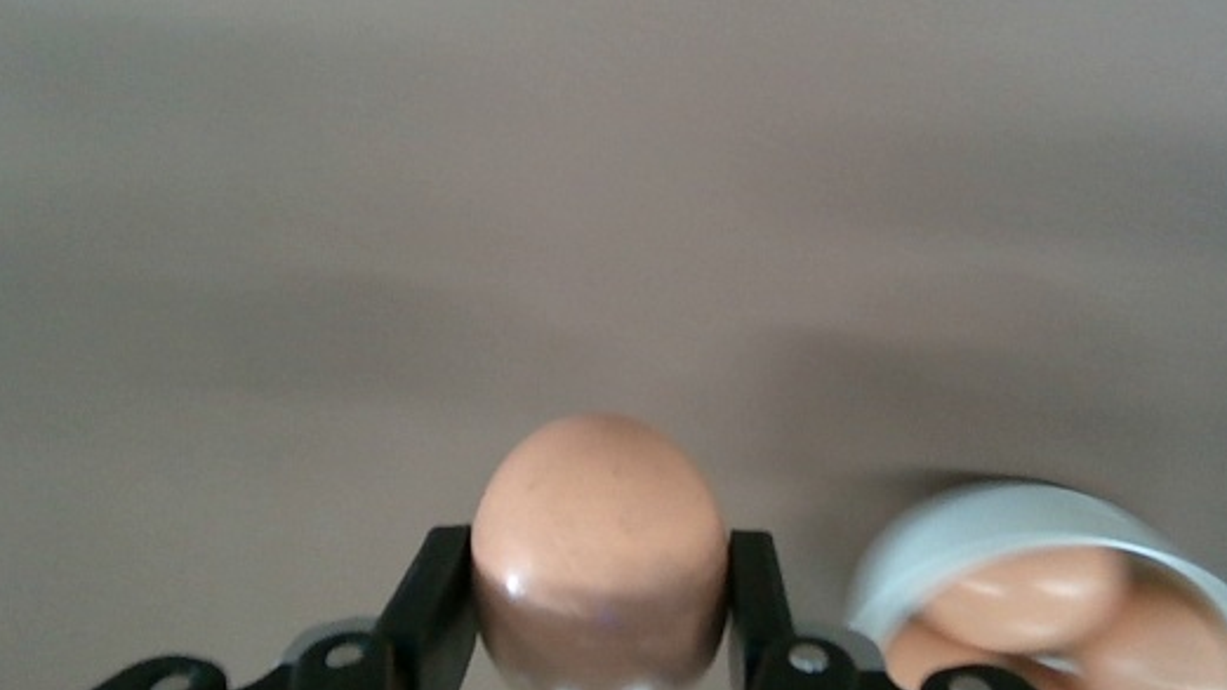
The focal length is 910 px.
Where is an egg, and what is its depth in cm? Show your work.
Position in the image: (599, 533)
Opposite edges: (474, 574), (726, 574)
Apparent span = 726 − 474 = 252 px
Actual span ≈ 4.0 cm
Depth = focal length × actual span / apparent span = 910 × 4.0 / 252 = 14.4 cm
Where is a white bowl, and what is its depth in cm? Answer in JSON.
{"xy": [976, 526], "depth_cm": 27.4}
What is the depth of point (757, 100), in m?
0.259
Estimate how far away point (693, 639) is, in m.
0.141
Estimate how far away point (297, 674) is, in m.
0.113
